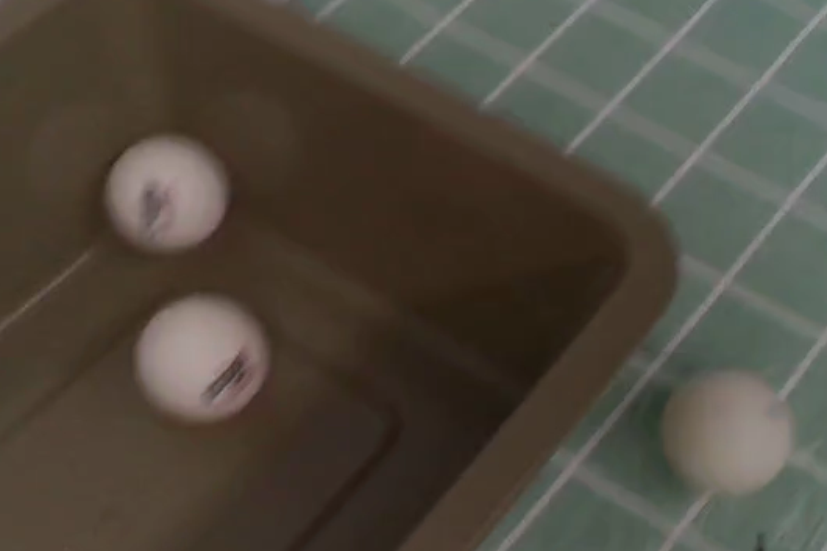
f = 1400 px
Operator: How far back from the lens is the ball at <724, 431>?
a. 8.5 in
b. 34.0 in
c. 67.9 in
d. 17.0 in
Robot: d
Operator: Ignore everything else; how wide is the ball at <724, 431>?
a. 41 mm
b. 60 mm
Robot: a
